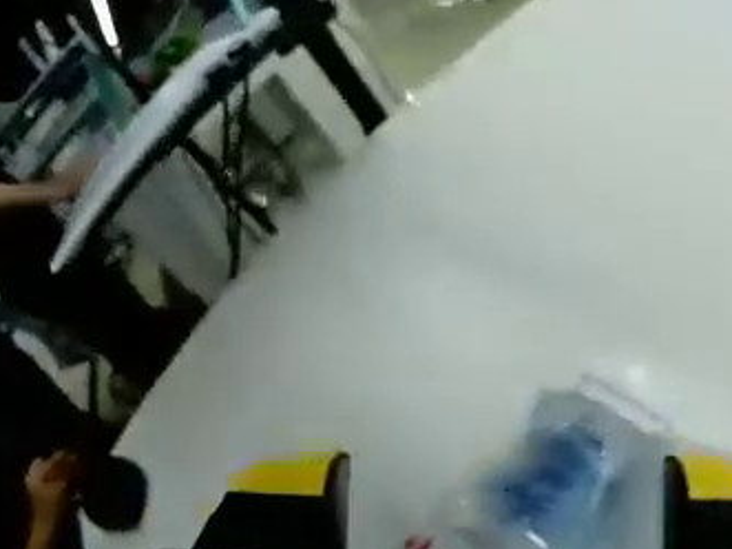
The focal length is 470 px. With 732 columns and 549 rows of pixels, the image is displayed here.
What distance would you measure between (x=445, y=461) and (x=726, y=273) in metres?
0.145

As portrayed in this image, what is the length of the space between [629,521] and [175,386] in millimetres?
352

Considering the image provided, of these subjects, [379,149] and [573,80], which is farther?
[379,149]

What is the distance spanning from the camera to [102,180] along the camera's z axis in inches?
14.97

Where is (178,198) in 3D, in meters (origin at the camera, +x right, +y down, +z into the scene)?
(-0.679, -0.252, 1.560)

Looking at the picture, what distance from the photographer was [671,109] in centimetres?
22.4

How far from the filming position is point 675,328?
156 mm

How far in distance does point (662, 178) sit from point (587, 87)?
0.385 feet

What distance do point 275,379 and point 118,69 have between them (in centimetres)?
127.7

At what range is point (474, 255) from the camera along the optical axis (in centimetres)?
24.9

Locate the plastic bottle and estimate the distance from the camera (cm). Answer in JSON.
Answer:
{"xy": [489, 543], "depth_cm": 10.1}

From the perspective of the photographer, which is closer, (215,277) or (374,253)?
(374,253)

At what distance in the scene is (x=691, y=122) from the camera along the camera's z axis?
0.208 meters

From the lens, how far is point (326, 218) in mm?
375

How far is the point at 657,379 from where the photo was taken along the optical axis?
0.149 m

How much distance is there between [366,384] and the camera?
24.2 cm

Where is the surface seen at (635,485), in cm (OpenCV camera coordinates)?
(8.2, 7.1, 12.3)

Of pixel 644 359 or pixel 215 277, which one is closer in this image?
pixel 644 359
